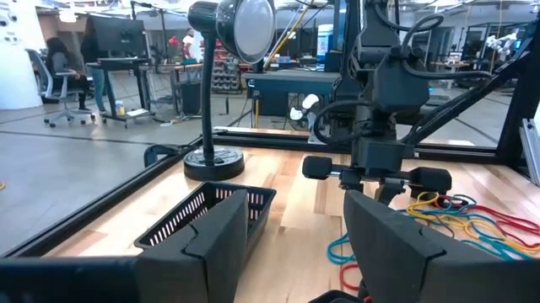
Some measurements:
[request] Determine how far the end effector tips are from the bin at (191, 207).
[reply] Around 11.4 inches to the bin at (191, 207).
